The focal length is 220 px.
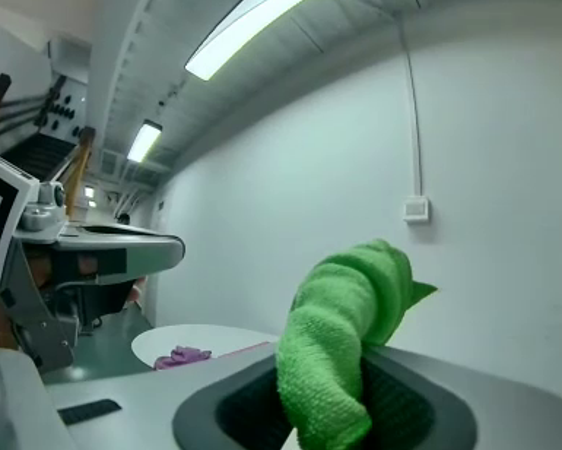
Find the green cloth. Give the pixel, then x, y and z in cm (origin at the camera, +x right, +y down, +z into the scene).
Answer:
(336, 326), at (2.2, 4.2, 8.3)

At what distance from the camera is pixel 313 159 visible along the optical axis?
43.46 inches

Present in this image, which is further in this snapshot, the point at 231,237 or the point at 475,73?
the point at 231,237

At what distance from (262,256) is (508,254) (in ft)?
3.67

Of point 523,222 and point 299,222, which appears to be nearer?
point 523,222

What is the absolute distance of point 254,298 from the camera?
1.22 metres

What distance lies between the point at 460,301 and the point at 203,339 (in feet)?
3.27

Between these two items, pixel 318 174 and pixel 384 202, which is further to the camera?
pixel 318 174

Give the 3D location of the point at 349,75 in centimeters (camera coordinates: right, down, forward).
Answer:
(34.2, -83.2, 105.5)

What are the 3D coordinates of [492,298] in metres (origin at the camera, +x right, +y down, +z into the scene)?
(0.597, 0.209, 0.433)

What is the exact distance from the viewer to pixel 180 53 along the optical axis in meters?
1.50

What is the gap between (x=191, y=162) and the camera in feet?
8.57

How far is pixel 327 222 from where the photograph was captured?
95.2 centimetres

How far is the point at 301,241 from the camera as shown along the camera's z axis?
1.04 m

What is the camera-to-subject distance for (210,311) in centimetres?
158.8

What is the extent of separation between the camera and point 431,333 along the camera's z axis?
543 mm

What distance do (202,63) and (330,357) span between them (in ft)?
5.31

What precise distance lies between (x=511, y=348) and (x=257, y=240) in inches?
49.25
